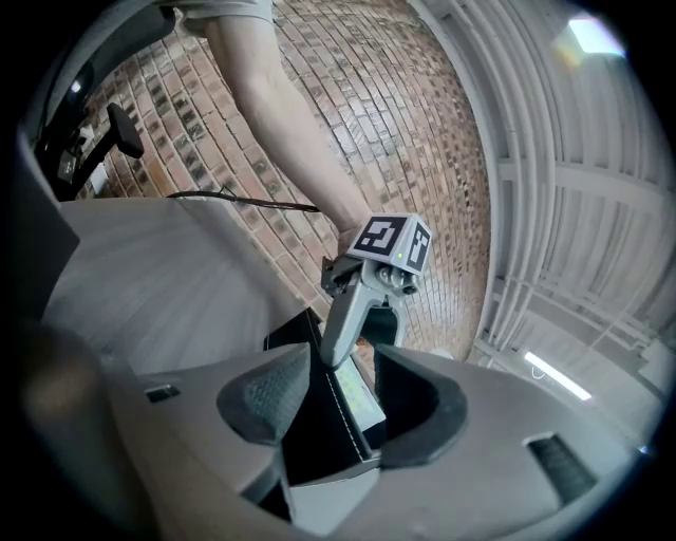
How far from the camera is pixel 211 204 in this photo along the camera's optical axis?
0.349 m

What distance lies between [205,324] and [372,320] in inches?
8.69

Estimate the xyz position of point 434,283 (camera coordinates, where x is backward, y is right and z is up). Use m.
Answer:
(-1.017, 0.681, -0.116)

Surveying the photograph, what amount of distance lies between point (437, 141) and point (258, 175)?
3.001 ft

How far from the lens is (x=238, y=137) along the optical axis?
14.58 inches

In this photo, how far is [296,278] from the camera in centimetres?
61.5

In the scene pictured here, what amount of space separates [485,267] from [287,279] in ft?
6.633

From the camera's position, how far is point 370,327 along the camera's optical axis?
0.234 metres

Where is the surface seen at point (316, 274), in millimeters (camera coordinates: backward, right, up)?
(-644, -89, -29)

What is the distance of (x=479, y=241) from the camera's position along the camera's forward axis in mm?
1144

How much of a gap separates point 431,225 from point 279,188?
2.618ft

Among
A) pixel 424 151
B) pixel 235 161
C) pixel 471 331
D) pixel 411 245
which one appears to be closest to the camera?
pixel 411 245

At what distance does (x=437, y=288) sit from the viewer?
1.059 m

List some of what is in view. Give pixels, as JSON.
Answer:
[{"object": "box wall", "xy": [304, 439]}]

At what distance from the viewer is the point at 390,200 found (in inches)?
25.78

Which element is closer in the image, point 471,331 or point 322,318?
point 322,318

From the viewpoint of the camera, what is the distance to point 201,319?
0.450ft

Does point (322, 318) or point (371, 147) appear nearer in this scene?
point (371, 147)
